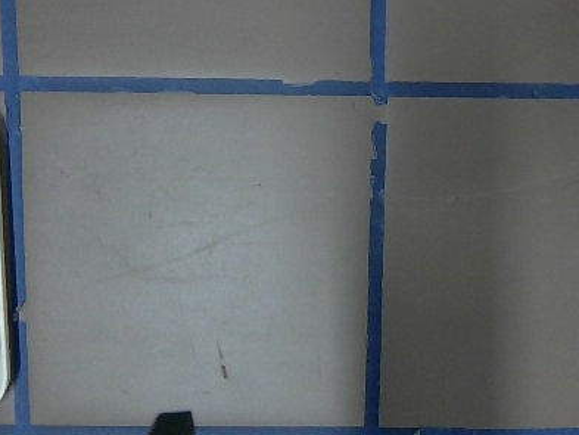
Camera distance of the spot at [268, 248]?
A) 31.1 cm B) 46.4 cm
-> B
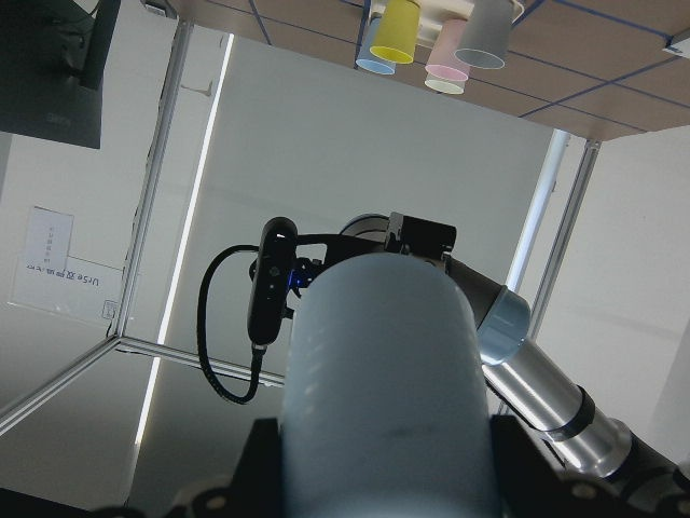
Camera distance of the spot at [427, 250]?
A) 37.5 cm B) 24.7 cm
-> B
